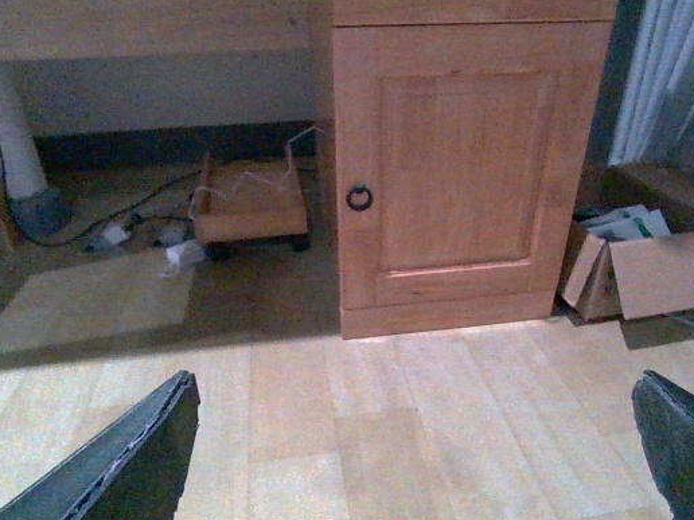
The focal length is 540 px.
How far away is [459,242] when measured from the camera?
2.924 ft

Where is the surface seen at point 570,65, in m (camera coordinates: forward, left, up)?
(0.778, -0.330, 0.287)

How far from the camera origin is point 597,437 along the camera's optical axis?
0.78 m

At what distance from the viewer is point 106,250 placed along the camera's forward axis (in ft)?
4.36

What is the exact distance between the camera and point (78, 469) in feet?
0.24

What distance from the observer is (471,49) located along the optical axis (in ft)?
2.47

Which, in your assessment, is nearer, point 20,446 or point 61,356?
point 20,446

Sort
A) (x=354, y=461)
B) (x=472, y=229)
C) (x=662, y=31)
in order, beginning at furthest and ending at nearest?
(x=662, y=31)
(x=472, y=229)
(x=354, y=461)

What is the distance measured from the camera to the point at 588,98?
810 millimetres

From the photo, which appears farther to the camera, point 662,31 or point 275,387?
point 662,31

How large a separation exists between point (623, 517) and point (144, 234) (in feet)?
3.95

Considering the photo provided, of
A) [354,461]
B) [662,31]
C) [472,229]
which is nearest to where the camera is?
[354,461]

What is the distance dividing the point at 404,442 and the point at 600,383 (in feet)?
1.17

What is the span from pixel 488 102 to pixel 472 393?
18.07 inches

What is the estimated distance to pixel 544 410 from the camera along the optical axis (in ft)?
2.71

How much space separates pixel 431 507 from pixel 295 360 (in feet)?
1.19

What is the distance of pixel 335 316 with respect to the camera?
1055mm

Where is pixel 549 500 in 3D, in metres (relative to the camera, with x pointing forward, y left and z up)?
(0.683, -0.266, -0.317)

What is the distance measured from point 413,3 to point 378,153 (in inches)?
8.28

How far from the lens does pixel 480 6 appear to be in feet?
2.38

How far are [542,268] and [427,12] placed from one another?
1.533 feet

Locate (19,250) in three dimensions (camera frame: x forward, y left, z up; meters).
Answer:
(1.347, 0.809, 0.023)

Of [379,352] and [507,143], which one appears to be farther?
[379,352]
